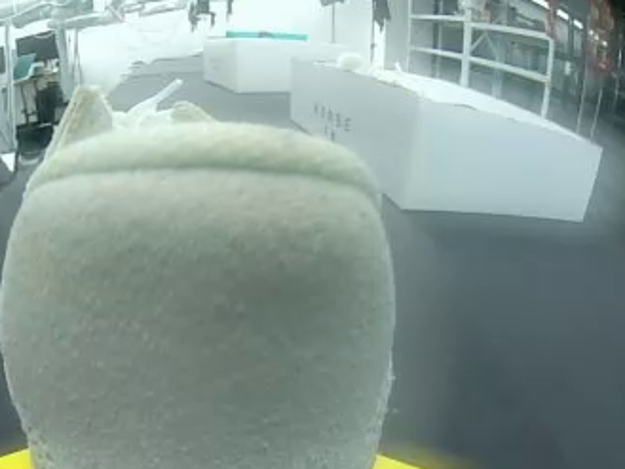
Estimate the camera's range to the spot at (272, 171).
=> 5.5 cm or so.
From the spot at (468, 308), how far is the spot at (382, 168)?
=> I get 17.9 cm.
In three-dimensional space, how far apart are the spot at (464, 460) and the spot at (272, 171)?
=> It comes to 14.3 cm.
Distance of the spot at (468, 308) from the lens?
=> Depth: 23.0 cm.
is the camera less than 28 cm away from the spot at (544, 388)
=> yes
What's the distance between the spot at (175, 335) and the spot at (544, 388)?
=> Just about 20.3 cm.
For the spot at (464, 460) and the spot at (175, 335), whose distance to the camera is larger?
=> Farther: the spot at (464, 460)
How far is the spot at (382, 168) from where the picture was taken?
=> I'd estimate 37.4 cm.
